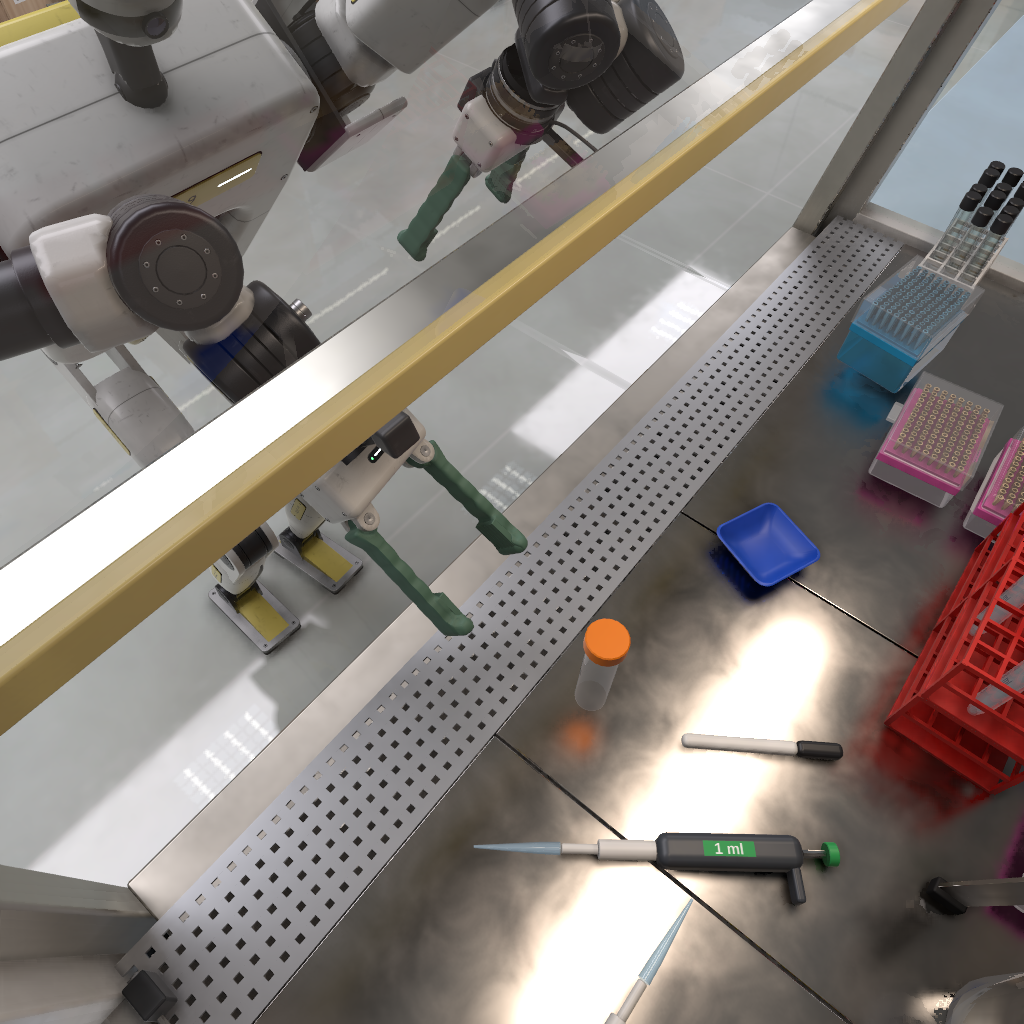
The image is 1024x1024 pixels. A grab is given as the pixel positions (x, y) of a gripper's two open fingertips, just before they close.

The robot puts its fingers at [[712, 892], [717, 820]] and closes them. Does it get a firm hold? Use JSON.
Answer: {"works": true}

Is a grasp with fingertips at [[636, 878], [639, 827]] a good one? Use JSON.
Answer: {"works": true}

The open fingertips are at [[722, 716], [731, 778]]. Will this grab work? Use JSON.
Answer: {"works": true}

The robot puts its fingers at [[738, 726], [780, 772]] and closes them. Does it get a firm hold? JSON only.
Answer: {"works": true}

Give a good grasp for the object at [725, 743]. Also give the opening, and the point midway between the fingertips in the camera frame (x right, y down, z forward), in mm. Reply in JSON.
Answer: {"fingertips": [[757, 731], [761, 768]], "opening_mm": 32, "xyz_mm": [214, 206, 651]}

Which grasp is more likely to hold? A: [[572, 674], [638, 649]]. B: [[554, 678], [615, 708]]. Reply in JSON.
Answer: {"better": "A", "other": "misses"}

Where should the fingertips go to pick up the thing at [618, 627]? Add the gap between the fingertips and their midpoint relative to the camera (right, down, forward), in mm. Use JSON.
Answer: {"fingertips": [[569, 644], [636, 667]], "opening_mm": 56, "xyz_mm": [73, 116, 606]}

